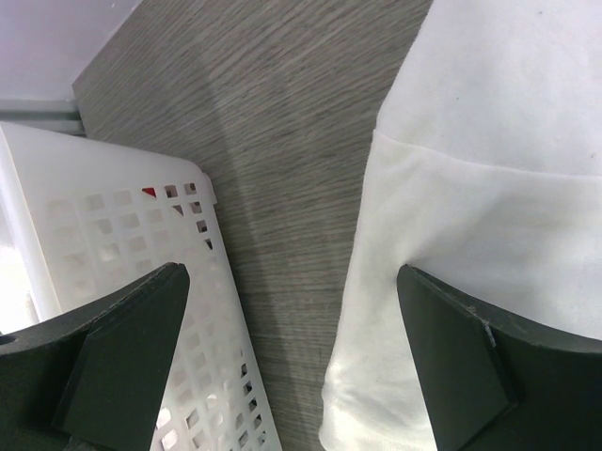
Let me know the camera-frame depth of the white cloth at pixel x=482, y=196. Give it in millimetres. About 121 mm.
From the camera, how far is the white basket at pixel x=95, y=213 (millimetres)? About 145 mm.
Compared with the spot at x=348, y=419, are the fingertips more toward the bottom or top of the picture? Top.
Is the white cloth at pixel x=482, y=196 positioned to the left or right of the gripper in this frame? Right.
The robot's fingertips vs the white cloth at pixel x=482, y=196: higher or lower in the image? Lower.
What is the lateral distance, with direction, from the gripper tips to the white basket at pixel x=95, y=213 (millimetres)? 78 mm left.
